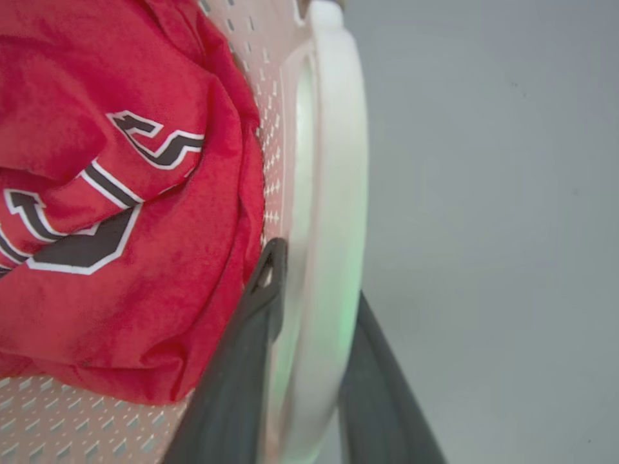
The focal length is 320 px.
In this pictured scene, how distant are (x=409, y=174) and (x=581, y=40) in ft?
0.681

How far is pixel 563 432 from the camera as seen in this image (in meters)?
0.287

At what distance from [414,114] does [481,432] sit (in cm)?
26.9

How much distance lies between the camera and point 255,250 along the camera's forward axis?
0.176 m

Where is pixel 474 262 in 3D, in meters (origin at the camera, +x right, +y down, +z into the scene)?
(0.136, 0.025, 0.266)

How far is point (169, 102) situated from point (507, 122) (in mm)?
264

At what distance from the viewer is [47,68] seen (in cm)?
13.5

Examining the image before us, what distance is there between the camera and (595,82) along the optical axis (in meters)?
0.282

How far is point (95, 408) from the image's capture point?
6.26 inches

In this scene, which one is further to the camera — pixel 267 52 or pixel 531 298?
pixel 531 298

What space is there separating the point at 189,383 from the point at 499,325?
0.246 metres

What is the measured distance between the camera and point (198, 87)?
0.490 ft

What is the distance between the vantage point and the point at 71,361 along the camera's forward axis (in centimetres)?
14.9

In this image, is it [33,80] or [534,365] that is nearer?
[33,80]

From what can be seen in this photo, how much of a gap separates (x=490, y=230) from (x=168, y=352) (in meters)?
0.257

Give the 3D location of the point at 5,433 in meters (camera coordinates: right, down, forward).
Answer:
(-0.146, 0.098, 0.139)

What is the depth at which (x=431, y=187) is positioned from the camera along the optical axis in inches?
10.12

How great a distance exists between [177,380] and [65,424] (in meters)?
0.056

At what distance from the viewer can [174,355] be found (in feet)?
0.555

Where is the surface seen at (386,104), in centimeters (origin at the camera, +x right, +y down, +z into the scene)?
(5.9, -9.9, 24.6)

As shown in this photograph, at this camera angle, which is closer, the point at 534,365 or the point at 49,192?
the point at 49,192
